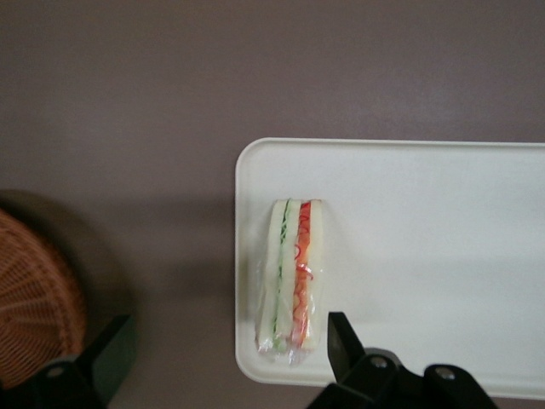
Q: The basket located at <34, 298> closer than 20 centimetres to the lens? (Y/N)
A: N
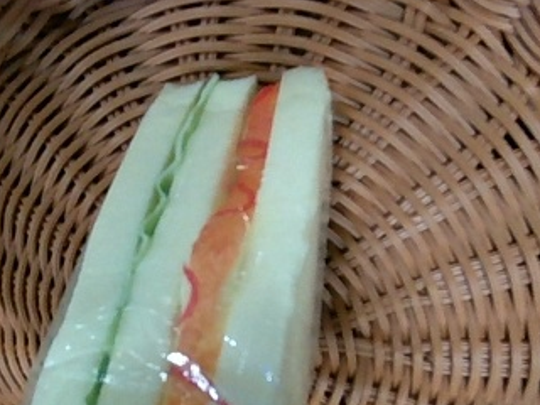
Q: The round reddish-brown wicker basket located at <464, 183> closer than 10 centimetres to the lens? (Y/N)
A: N
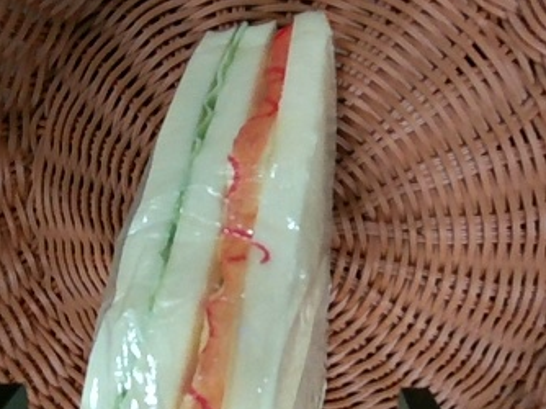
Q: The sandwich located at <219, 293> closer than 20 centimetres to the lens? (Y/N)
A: Y
